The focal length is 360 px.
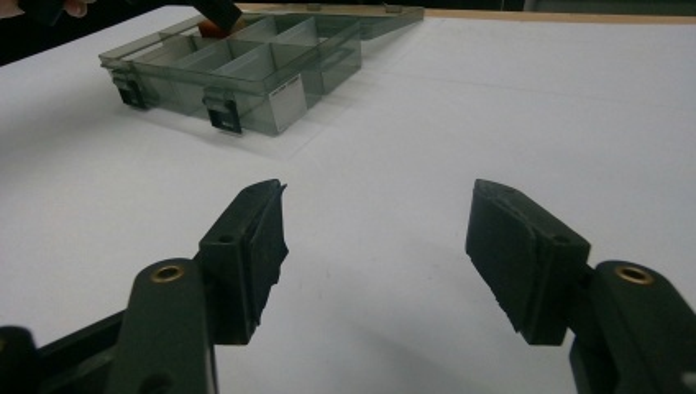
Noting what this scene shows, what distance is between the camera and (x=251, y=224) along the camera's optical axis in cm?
7.7

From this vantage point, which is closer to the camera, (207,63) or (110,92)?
(207,63)

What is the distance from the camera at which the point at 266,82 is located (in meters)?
0.22

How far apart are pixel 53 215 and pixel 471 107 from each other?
10.86 inches

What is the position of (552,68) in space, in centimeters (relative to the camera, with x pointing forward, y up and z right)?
(28.1, 10.2, 16.3)

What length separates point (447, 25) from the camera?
1.245ft

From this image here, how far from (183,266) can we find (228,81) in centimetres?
18.7

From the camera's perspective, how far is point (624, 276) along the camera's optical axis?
2.51 inches

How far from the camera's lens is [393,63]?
1.058 feet

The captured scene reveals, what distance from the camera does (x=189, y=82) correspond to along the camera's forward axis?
0.25 m

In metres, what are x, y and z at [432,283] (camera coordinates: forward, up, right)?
(0.149, -0.036, 0.036)

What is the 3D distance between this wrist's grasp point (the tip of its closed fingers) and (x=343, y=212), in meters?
0.07

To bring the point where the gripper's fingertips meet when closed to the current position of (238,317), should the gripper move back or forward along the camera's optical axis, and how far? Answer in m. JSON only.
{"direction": "back", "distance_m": 0.040}

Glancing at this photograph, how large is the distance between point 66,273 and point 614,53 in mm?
407

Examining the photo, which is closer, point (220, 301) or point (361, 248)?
point (220, 301)

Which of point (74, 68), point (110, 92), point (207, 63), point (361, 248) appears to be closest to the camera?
point (361, 248)

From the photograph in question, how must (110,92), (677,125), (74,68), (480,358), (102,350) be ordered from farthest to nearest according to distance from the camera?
(74,68) > (110,92) > (677,125) > (480,358) > (102,350)

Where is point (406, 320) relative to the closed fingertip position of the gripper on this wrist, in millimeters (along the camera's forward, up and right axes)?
(26, -42, 14)

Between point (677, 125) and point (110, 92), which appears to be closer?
point (677, 125)

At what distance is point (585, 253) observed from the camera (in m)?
0.07

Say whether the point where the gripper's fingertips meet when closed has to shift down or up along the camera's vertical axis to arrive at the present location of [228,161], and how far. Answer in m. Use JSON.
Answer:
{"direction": "up", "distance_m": 0.029}

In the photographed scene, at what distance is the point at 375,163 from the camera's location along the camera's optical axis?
0.703ft

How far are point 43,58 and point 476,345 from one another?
59.0cm

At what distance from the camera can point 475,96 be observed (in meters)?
0.26

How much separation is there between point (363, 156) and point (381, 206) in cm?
4.5

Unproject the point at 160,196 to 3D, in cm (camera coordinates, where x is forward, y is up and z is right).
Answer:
(21.4, 0.0, -11.3)

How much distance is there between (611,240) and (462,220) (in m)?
0.06
